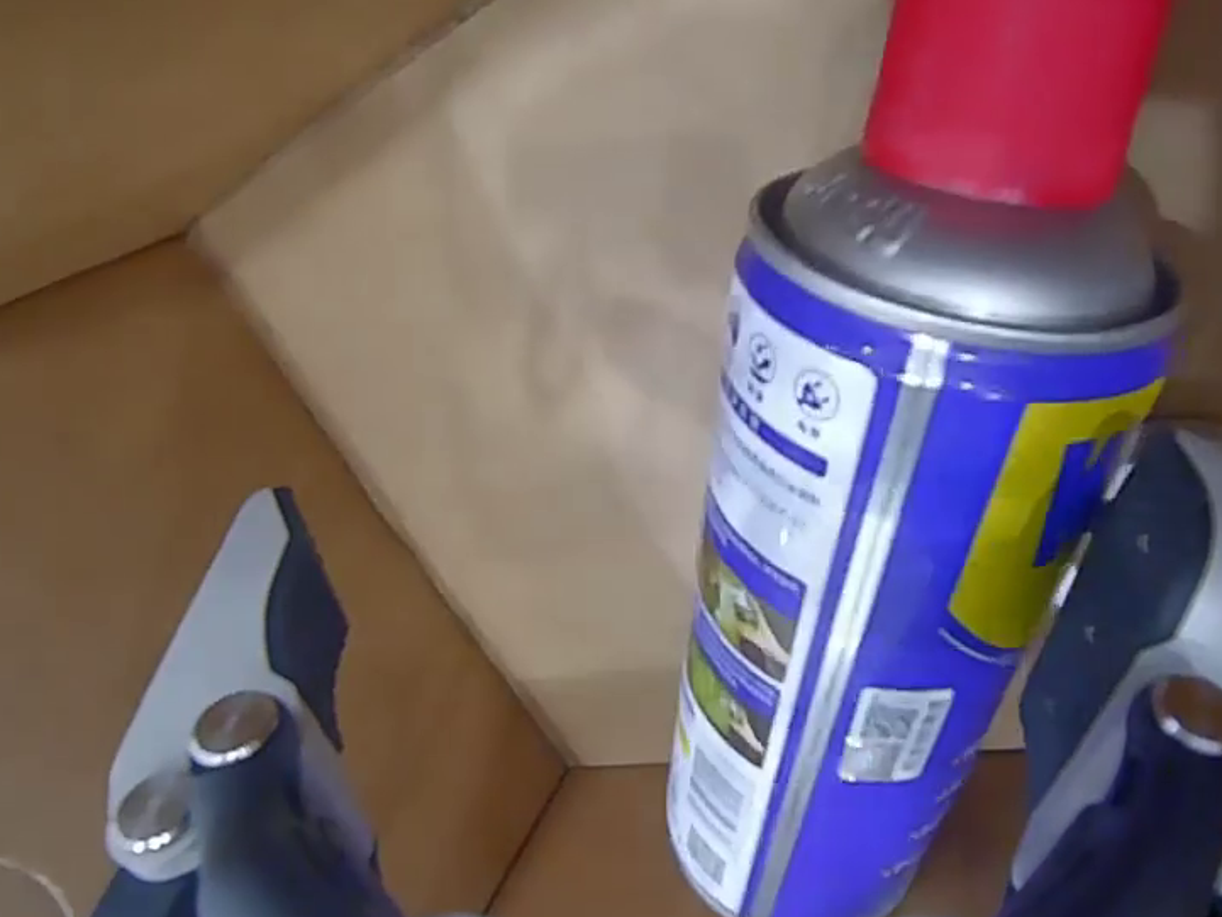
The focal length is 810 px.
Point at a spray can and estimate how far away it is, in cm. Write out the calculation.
Pixel: (919, 538)
Edge pixels: (719, 418), (1119, 469)
Span in the image = √((1119 - 719)² + (469 - 418)²) = 403 px
Physical span ≈ 5.5 cm
Depth = focal length · physical span / span in the image = 810 · 5.5 / 403 = 11.1 cm
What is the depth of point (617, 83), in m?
0.158
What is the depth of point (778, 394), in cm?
10.7
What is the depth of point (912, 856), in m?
0.157
